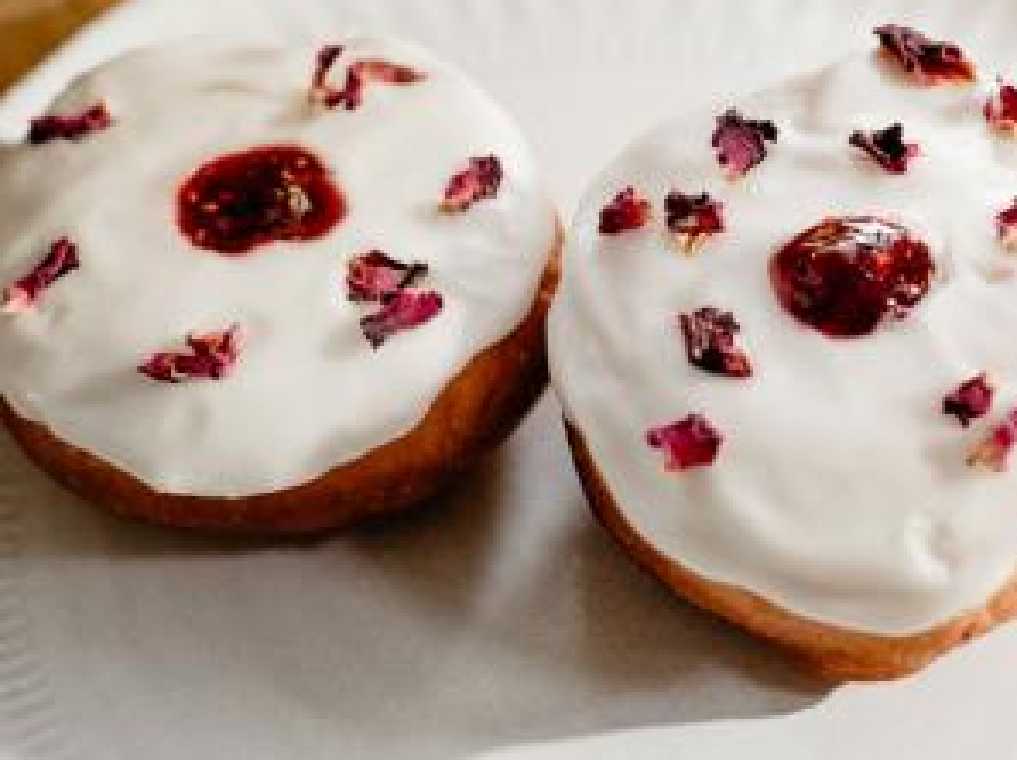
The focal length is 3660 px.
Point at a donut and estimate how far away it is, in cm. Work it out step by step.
Position in the image: (857, 354)
Opposite edges: (761, 635), (953, 46)
Apparent span = sqrt((953 - 761)**2 + (635 - 46)**2) = 620 px
Actual span ~ 7.6 cm
Distance = focal length * actual span / apparent span = 3660 * 7.6 / 620 = 44.9 cm
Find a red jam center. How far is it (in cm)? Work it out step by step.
Position in the image: (258, 200)
Opposite edges: (179, 213), (340, 190)
Apparent span = sqrt((340 - 179)**2 + (213 - 190)**2) = 163 px
Actual span ~ 2.1 cm
Distance = focal length * actual span / apparent span = 3660 * 2.1 / 163 = 47.2 cm
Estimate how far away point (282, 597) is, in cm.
47.2
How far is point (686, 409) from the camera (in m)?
0.443
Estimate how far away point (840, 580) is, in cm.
43.3
